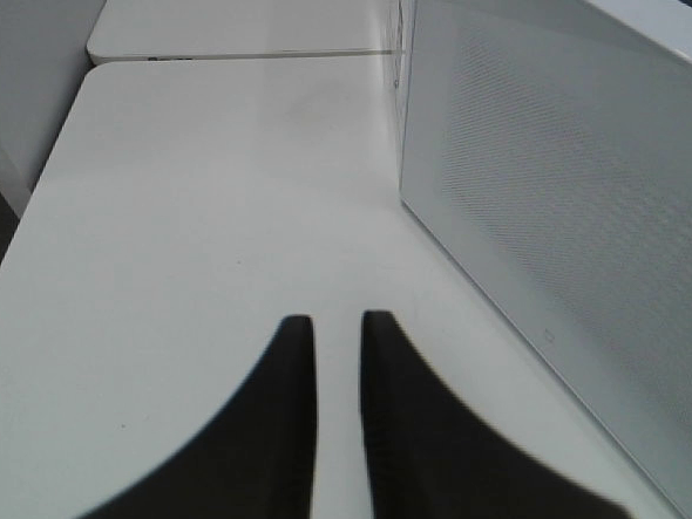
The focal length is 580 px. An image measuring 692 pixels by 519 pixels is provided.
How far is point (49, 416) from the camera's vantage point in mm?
406

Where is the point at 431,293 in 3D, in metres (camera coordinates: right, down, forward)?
(0.067, 0.027, 0.459)

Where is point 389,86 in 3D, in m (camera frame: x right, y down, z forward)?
(0.047, -0.187, 0.618)

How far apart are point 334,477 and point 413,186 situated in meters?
0.229

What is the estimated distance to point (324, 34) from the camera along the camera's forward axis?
0.678 meters

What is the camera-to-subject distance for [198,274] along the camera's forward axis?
475mm

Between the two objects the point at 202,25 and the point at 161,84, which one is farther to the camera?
the point at 202,25

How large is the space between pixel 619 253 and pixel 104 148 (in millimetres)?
477

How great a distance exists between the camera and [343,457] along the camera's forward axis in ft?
1.263

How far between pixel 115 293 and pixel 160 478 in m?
0.433

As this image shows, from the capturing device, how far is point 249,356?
1.411 ft

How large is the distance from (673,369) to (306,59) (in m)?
0.496

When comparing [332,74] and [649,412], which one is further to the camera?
[332,74]

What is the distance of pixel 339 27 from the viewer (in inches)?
26.98

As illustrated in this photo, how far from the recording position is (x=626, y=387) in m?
0.349

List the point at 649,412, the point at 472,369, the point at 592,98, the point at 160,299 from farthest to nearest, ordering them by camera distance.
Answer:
the point at 160,299, the point at 472,369, the point at 649,412, the point at 592,98

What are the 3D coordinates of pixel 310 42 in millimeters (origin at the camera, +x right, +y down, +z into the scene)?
(-42, -254, 669)

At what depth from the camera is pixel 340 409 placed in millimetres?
404

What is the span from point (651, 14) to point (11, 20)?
1.697 feet

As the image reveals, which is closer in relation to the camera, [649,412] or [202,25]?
[649,412]

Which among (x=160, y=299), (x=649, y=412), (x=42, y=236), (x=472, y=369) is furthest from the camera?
(x=42, y=236)

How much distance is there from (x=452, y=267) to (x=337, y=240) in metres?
0.099

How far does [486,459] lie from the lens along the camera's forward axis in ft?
0.227
